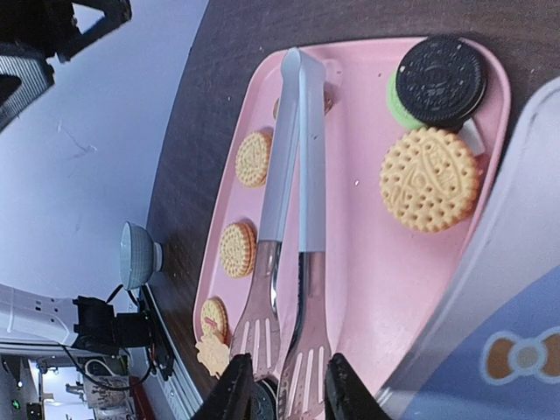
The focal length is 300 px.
1. Verify: TCP axis passes within 40 millimetres of the tray at 389,271. Yes or no?
No
2. Out of the black cookie at 442,73 and the golden cookie at 430,184, which is closer to the end effector? Answer in a sentence.
The golden cookie sits closer.
3. how far do the fingers have to go forward to get to the tray at 389,271
[millimetres] Answer in a sentence.
It's 59 millimetres.
